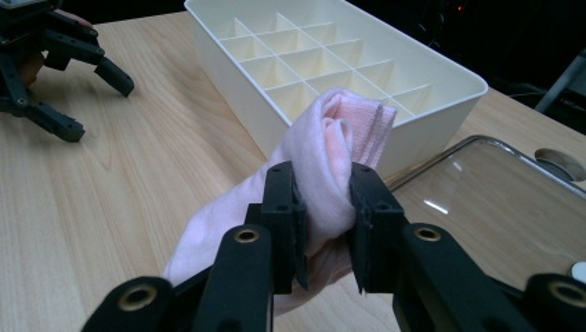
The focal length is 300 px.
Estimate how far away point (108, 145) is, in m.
0.284
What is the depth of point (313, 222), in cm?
8.7
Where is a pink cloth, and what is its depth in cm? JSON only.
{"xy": [335, 141], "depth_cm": 9.6}
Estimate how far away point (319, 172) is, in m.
0.088
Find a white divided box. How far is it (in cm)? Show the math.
Pixel: (254, 60)
Opposite edges: (198, 59), (470, 108)
Apparent size = sqrt((470 - 198)^2 + (108 - 59)^2) = 276 px
True size ≈ 30.0 cm
Distance from the camera = focal length * true size / apparent size = 300 * 30.0 / 276 = 32.6 cm
